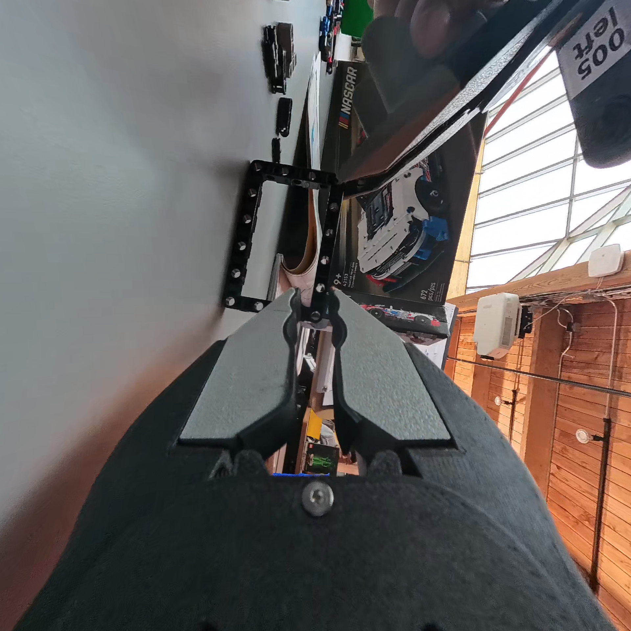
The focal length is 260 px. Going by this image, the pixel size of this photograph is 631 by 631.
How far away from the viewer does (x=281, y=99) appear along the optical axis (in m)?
0.188

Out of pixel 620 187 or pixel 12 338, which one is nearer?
pixel 12 338

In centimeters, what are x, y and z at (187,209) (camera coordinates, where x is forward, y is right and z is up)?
(10.1, -4.9, 4.1)

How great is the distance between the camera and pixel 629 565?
2.158m

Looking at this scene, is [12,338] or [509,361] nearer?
[12,338]

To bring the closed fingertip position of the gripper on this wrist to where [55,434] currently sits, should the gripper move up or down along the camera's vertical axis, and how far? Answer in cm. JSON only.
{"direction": "down", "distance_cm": 4.2}

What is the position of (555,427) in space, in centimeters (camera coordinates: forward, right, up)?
(300.6, 272.2, -126.7)

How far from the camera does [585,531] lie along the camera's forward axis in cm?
252.6

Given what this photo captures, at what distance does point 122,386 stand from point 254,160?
133 mm

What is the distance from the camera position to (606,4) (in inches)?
5.37

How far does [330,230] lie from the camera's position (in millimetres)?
150

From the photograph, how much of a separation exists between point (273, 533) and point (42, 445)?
0.058m

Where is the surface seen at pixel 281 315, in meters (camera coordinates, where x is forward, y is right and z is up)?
(0.109, -0.014, 0.000)

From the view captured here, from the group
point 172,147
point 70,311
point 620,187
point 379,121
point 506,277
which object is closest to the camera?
point 70,311

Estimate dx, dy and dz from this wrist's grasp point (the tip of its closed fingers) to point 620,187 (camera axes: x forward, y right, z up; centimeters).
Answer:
(341.7, 412.0, 170.8)

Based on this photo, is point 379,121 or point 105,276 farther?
point 379,121

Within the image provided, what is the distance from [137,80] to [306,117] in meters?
0.261

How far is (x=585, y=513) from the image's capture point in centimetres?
255.1

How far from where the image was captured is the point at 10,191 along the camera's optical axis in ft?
0.157

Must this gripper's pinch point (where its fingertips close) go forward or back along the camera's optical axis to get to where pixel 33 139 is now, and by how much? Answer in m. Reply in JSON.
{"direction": "back", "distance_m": 0.103}

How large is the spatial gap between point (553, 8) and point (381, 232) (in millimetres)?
362

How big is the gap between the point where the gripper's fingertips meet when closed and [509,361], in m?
4.673

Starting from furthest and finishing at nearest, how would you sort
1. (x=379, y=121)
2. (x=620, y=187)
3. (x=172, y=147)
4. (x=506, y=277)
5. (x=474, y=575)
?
(x=506, y=277) → (x=620, y=187) → (x=379, y=121) → (x=172, y=147) → (x=474, y=575)

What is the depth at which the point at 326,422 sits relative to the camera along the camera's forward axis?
2.901 meters

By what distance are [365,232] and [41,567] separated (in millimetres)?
489

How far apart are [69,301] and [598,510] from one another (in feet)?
12.865

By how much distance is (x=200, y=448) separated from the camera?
62 millimetres
